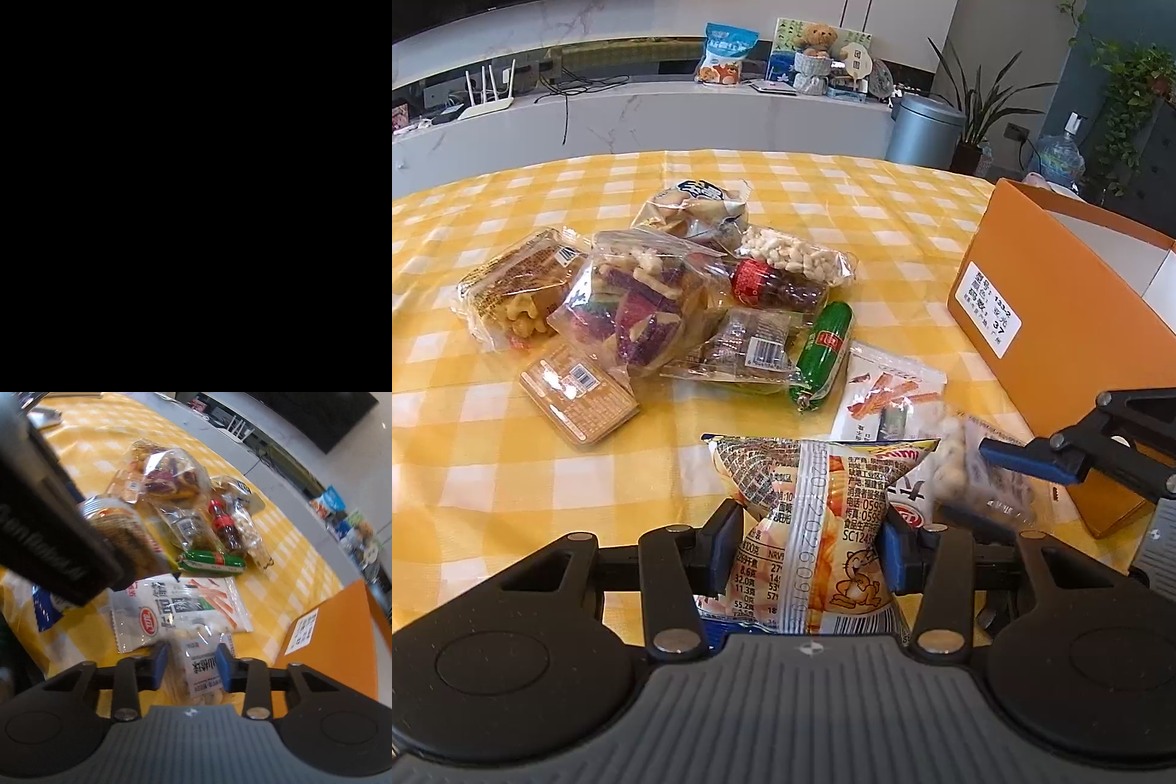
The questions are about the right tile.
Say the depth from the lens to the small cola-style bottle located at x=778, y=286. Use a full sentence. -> The estimated depth of the small cola-style bottle located at x=778, y=286 from the camera is 27.4 cm.
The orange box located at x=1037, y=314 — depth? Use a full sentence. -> The camera sees the orange box located at x=1037, y=314 at a depth of 24.0 cm.
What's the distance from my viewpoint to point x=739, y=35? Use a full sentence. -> Point x=739, y=35 appears at a camera distance of 124.8 cm.
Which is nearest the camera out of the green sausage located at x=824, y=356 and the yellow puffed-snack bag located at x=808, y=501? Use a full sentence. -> Of the green sausage located at x=824, y=356 and the yellow puffed-snack bag located at x=808, y=501, nearest the camera position is the yellow puffed-snack bag.
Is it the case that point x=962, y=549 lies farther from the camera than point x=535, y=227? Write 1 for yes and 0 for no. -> 0
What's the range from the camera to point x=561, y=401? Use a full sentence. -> By my estimate, point x=561, y=401 is 21.4 cm from the camera.
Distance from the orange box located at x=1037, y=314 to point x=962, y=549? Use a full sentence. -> The distance from point x=962, y=549 to the orange box located at x=1037, y=314 is 20.9 cm.
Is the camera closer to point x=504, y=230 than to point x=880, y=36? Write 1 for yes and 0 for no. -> 1
